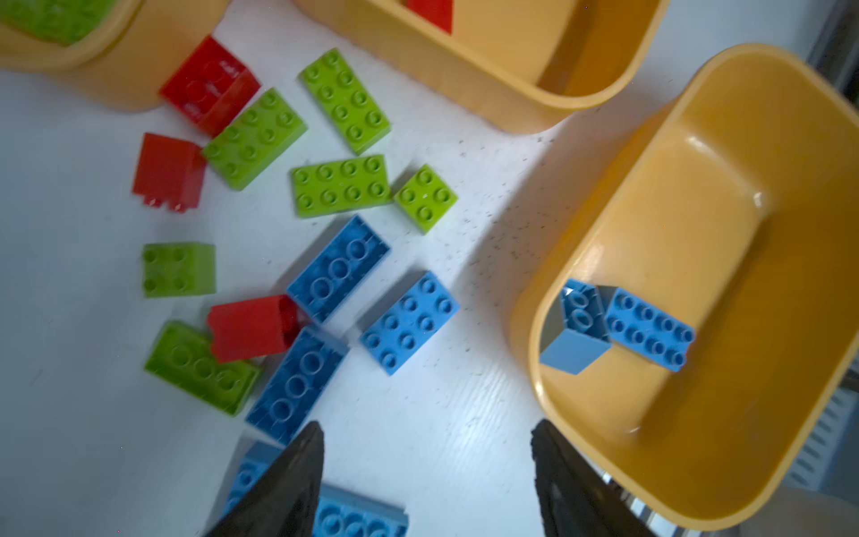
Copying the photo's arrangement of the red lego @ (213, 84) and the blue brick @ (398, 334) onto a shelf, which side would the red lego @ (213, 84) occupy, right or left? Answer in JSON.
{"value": "left"}
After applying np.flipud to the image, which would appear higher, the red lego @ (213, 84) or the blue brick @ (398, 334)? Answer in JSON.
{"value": "the blue brick"}
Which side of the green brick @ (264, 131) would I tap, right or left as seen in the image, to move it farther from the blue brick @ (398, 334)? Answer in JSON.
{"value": "right"}
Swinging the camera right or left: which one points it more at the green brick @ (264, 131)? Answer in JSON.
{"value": "left"}
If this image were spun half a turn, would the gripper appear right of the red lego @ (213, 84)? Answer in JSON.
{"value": "no"}
